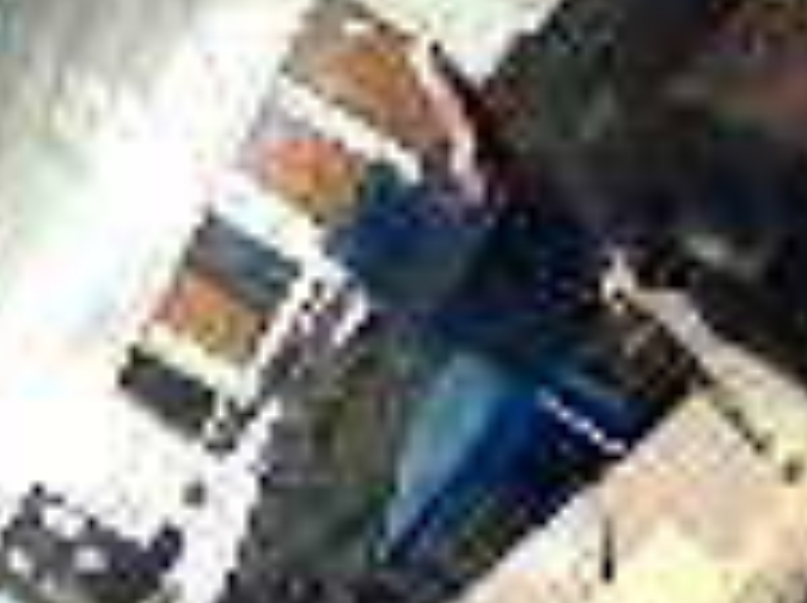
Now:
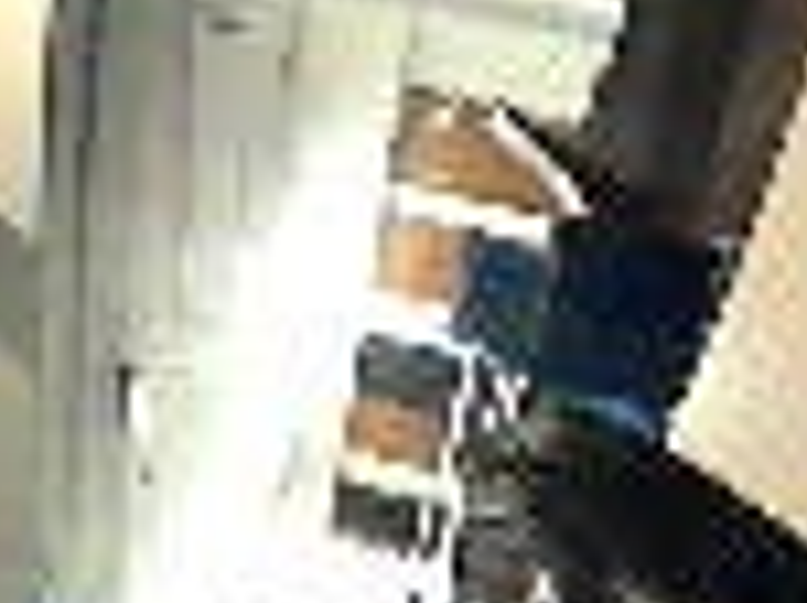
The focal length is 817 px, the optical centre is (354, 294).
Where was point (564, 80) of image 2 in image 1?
[480, 35]
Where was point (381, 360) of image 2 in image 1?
[217, 245]
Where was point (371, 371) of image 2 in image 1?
[202, 252]
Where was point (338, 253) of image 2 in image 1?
[207, 127]
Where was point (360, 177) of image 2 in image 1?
[252, 61]
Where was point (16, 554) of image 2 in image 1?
out of view
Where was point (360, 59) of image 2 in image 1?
out of view
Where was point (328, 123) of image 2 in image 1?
out of view
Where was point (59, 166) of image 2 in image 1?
out of view
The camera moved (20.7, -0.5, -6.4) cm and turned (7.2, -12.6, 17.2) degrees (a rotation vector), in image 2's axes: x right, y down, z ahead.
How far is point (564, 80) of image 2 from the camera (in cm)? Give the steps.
Match in image 1: (480, 35)
Lens distortion: too large to triangulate
Depth by eye: about 611.9 cm
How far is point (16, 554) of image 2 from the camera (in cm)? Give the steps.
Match in image 1: out of view, so can't triangulate
Depth by eye: about 414.6 cm
